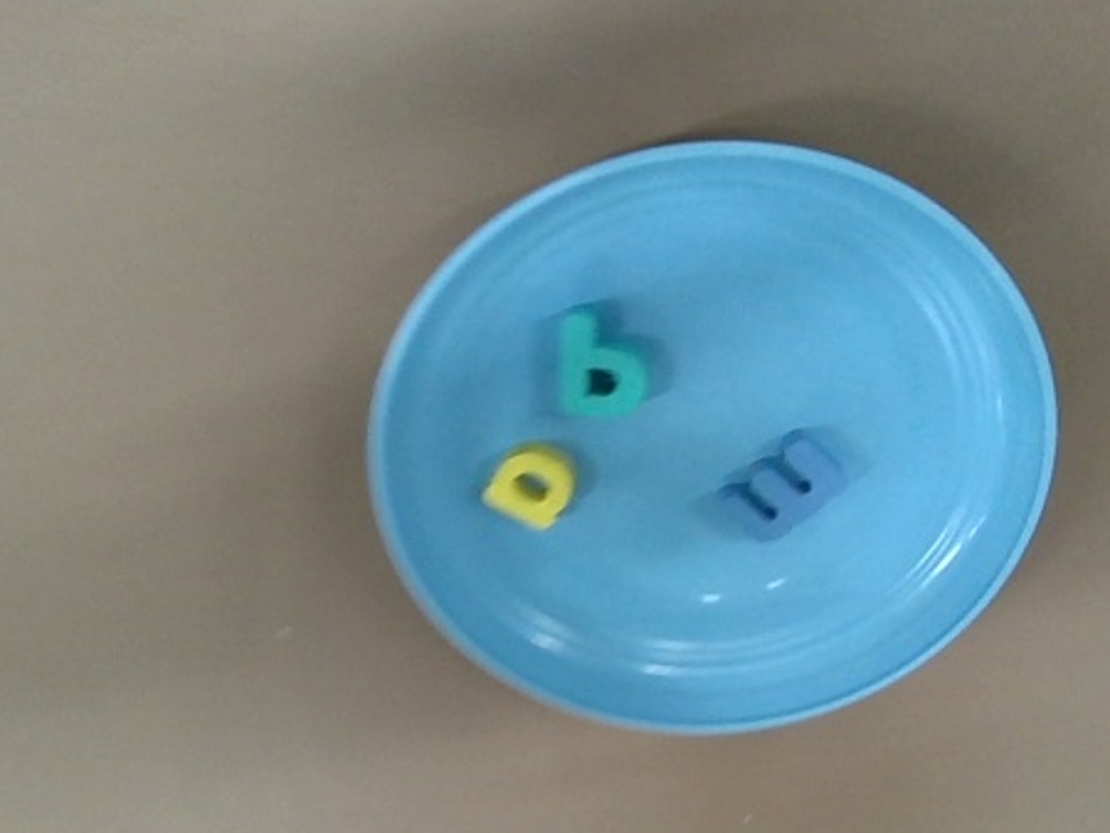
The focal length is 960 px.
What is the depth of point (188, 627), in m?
0.341
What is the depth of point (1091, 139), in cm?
24.6
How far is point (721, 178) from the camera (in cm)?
24.0
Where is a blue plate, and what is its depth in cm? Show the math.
Location: (928, 314)
Edges: (378, 521), (1046, 355)
Span in the image = √((1046 - 378)² + (521 - 355)²) = 688 px
Physical span ≈ 19.2 cm
Depth = focal length × physical span / span in the image = 960 × 19.2 / 688 = 26.8 cm
